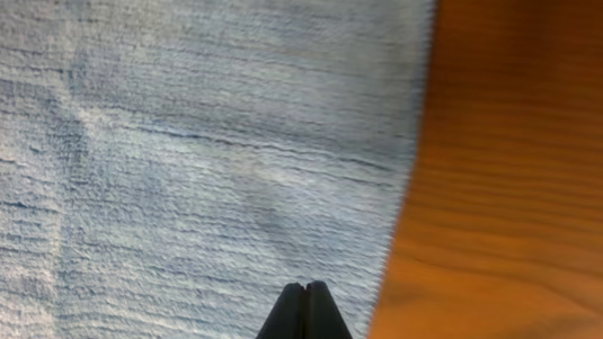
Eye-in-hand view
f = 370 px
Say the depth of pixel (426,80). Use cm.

15.8 centimeters

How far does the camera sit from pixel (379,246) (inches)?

6.6 inches

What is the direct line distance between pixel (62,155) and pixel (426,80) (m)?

0.167 meters

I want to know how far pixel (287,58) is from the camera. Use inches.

6.2 inches

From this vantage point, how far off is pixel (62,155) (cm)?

16.7 centimeters

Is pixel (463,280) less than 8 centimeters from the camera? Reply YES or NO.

NO

